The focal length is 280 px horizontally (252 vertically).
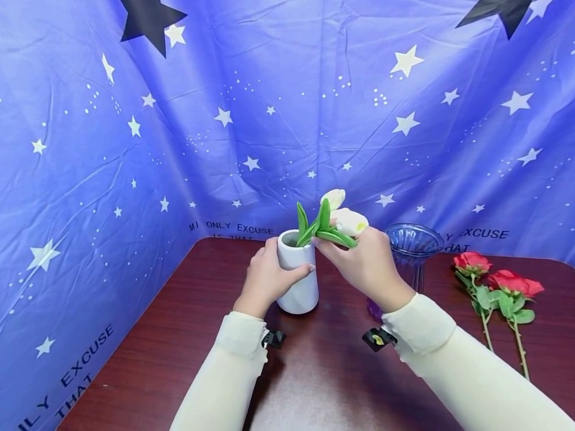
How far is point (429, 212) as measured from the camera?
752 mm

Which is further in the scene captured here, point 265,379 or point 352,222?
point 265,379

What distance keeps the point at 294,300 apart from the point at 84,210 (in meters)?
0.416

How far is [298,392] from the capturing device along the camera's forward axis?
47.3cm

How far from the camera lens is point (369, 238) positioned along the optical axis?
1.259 ft

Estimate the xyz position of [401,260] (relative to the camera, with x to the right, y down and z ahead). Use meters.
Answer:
(0.200, 0.087, 0.508)

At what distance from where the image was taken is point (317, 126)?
0.601m

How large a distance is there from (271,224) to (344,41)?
0.503m

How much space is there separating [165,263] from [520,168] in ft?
2.739

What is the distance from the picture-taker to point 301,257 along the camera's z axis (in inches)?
20.46

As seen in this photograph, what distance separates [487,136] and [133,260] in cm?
79.3

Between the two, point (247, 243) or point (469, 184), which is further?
point (247, 243)

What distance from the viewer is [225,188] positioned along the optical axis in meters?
0.750

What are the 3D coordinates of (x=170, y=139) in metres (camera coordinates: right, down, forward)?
(-0.278, -0.202, 0.655)

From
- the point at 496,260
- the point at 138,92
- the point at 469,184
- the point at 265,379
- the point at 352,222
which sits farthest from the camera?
the point at 496,260

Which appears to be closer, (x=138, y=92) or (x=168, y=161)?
(x=138, y=92)

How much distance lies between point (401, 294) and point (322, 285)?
13.95 inches

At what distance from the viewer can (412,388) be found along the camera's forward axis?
479mm

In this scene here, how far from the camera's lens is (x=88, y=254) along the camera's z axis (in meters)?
0.428

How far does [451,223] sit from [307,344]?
49.2cm

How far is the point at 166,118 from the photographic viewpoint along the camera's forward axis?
2.044ft

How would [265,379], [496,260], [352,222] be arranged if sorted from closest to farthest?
[352,222], [265,379], [496,260]

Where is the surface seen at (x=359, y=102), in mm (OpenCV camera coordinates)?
(141, -247, 562)
